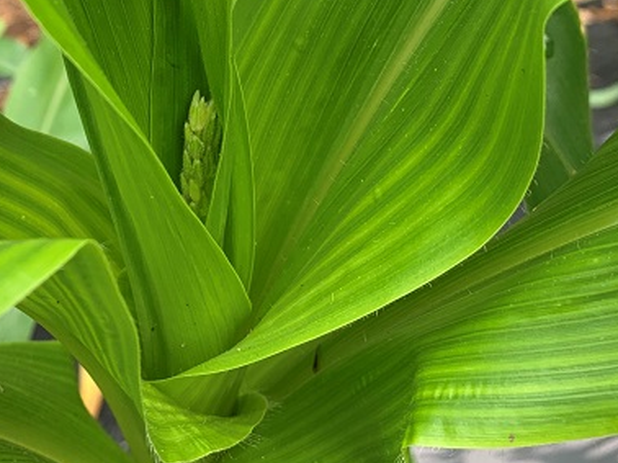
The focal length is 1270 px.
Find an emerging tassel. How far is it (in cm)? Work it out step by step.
Location: (200, 154)
Edges: (197, 215), (201, 95)
Apparent size = sqrt((201 - 197)^2 + (215 - 95)^2) = 120 px
Actual size: about 4.7 cm
Depth = focal length * actual size / apparent size = 1270 * 4.7 / 120 = 49.7 cm
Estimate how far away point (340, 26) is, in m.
0.53
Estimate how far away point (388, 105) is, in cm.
52.1
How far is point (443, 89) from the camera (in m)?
0.51
